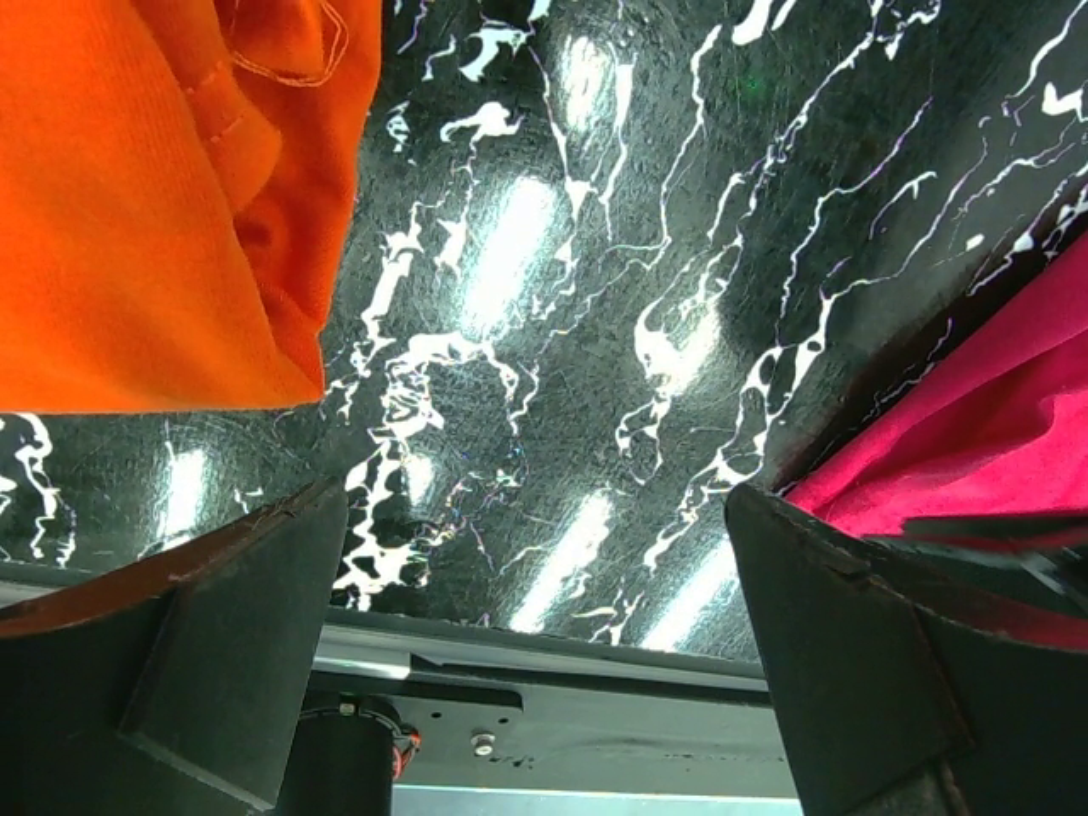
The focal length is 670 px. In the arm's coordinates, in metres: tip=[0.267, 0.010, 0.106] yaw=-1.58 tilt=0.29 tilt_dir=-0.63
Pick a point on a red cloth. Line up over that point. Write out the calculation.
Red cloth: at (988, 437)
Spot straight below the gripper: (493, 303)
Offset right in the image: about 0.196 m
Offset up in the image: about -0.059 m
Image right, in the arm's axes = (cos(yaw), sin(yaw)) = (cos(-1.58), sin(-1.58)) = (-0.009, -1.000)
Image up, in the arm's axes = (-sin(yaw), cos(yaw)) = (1.000, -0.009)
Move = offset right * image right + offset up * image up = 0.196 * (-0.009, -1.000) + (-0.059) * (1.000, -0.009) = (-0.061, -0.195) m
New position = tip + move = (0.267, 0.010) + (-0.061, -0.195) = (0.206, -0.185) m
Distance to move = sqrt((-0.061)^2 + (-0.195)^2) = 0.204 m
Lined up to begin with (within 0.02 m)? 0.204 >= 0.02, so no
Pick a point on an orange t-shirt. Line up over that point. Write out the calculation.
Orange t-shirt: at (179, 135)
Spot straight below the gripper: (493, 303)
Offset right in the image: about -0.044 m
Offset up in the image: about 0.086 m
Image right, in the arm's axes = (cos(yaw), sin(yaw)) = (cos(-1.58), sin(-1.58)) = (-0.009, -1.000)
Image up, in the arm's axes = (-sin(yaw), cos(yaw)) = (1.000, -0.009)
Move = offset right * image right + offset up * image up = -0.044 * (-0.009, -1.000) + 0.086 * (1.000, -0.009) = (0.086, 0.043) m
New position = tip + move = (0.267, 0.010) + (0.086, 0.043) = (0.353, 0.053) m
Distance to move = sqrt(0.086^2 + 0.043^2) = 0.096 m
Lined up to begin with (within 0.02 m)? 0.096 >= 0.02, so no
